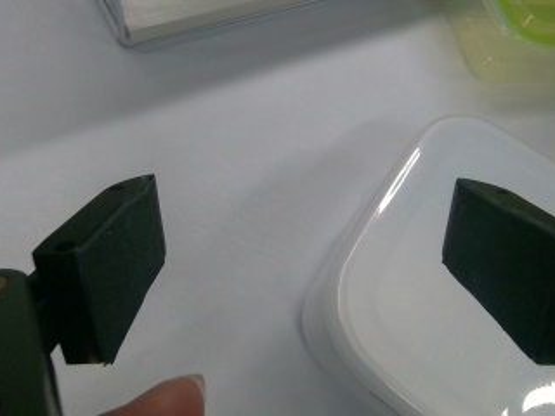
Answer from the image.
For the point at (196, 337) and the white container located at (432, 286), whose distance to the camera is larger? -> The white container located at (432, 286) sits farther back.
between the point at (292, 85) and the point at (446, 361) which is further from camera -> It would be the point at (292, 85).
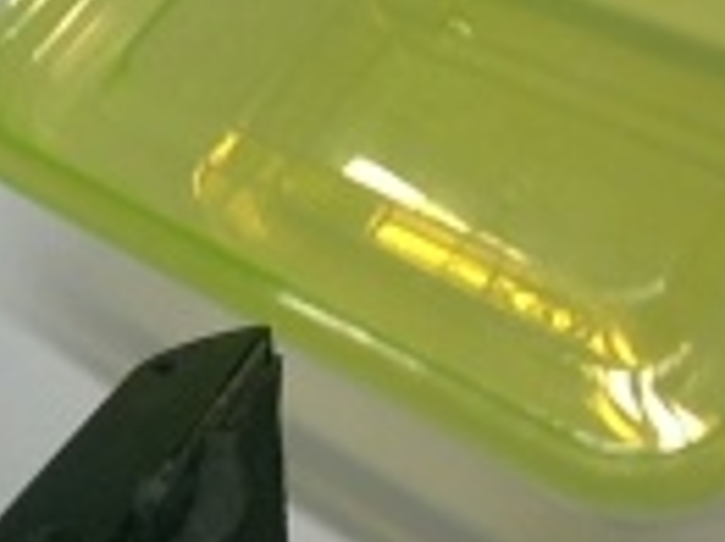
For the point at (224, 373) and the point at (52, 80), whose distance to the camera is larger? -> The point at (52, 80) sits farther back.
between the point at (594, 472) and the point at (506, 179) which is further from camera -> It would be the point at (506, 179).
